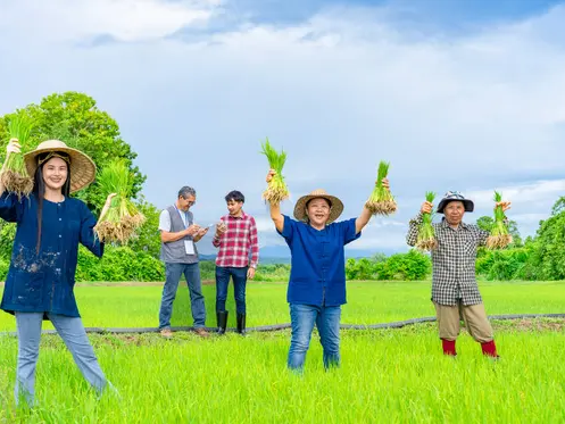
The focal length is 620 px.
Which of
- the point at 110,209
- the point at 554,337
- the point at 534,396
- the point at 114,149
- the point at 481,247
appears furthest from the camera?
the point at 114,149

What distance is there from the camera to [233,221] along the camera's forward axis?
8755 millimetres

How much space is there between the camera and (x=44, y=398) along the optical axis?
444 cm

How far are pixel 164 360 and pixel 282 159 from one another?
2307 mm

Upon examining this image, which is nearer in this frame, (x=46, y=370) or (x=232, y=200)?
(x=46, y=370)

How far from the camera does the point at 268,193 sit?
5.56 meters

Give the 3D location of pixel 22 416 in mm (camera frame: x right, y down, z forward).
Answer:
(-1867, 1468, 4364)

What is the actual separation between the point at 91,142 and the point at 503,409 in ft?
99.7

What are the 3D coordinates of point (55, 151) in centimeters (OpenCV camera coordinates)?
(-172, -46, 461)

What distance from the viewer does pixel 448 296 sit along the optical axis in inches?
258

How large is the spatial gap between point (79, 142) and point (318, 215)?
90.0 ft

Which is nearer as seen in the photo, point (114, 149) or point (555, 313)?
point (555, 313)

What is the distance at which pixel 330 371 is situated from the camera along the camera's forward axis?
17.9 ft

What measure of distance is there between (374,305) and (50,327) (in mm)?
7326

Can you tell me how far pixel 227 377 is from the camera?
5.05 meters

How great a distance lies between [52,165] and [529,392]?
12.9 feet

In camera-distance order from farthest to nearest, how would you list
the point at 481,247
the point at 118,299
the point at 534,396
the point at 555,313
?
the point at 118,299 > the point at 555,313 > the point at 481,247 > the point at 534,396

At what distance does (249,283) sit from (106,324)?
14.3m

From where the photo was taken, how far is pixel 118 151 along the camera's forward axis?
107 ft

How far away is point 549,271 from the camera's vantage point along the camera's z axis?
31.1m

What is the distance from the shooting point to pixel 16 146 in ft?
14.5

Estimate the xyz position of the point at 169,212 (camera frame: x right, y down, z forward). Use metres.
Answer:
(-1.58, 0.00, 8.61)

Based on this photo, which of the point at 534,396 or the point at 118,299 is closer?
the point at 534,396
